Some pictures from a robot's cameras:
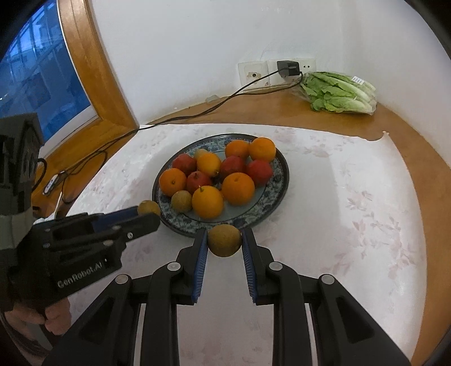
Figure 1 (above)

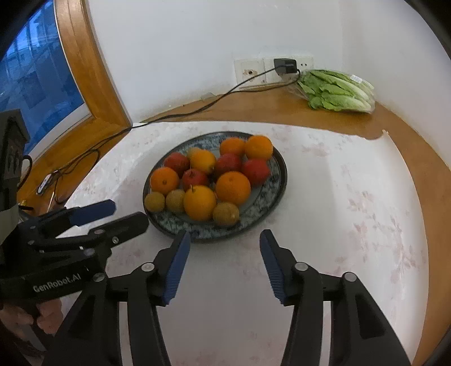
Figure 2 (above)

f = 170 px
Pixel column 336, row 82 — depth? 28.1 cm
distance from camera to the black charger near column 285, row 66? 34.9 cm
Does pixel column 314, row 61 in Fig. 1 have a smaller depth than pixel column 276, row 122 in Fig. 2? no
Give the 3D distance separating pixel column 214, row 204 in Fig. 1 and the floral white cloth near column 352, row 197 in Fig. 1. 16.4 cm
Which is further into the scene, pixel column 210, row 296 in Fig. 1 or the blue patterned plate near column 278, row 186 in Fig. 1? the blue patterned plate near column 278, row 186 in Fig. 1
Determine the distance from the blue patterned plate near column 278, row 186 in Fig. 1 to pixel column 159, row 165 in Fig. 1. 20.0 cm
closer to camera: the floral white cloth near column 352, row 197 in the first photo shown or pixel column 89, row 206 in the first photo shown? the floral white cloth near column 352, row 197 in the first photo shown
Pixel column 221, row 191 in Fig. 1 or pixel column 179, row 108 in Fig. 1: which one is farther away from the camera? pixel column 179, row 108 in Fig. 1
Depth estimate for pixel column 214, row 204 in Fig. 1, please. 17.2 cm
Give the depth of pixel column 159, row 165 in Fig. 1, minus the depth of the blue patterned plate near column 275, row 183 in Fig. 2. 9.8 cm
